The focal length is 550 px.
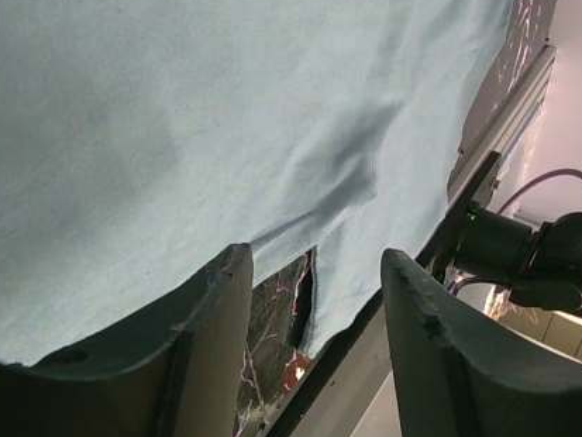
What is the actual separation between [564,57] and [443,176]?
14.19 inches

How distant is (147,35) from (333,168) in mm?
133

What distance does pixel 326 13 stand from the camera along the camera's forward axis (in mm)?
209

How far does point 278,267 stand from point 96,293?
3.87 inches

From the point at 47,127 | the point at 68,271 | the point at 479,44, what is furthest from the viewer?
the point at 479,44

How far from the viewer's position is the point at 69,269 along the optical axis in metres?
0.155

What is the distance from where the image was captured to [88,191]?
150 millimetres

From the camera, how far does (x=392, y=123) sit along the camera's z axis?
0.303m

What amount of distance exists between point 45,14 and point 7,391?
10.2 cm

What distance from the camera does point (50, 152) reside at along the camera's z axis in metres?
0.136

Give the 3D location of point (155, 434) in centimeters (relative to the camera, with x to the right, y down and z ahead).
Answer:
(-1.7, 2.7, 7.1)

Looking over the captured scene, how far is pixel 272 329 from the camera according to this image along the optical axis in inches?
10.99

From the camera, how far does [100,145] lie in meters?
0.147

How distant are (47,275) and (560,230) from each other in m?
0.424

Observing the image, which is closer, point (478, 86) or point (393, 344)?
point (393, 344)

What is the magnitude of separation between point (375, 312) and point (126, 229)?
0.280 meters

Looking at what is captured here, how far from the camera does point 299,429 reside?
0.367 metres

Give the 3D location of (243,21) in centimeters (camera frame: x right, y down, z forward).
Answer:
(-1.5, -6.3, 17.3)

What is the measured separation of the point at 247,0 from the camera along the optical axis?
0.171 metres

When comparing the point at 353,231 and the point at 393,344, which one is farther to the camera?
the point at 353,231

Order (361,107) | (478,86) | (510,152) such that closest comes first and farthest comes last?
(361,107) → (478,86) → (510,152)

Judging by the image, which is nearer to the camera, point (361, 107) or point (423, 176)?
point (361, 107)

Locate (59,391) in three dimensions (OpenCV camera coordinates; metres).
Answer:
(-0.019, 0.014, 0.046)
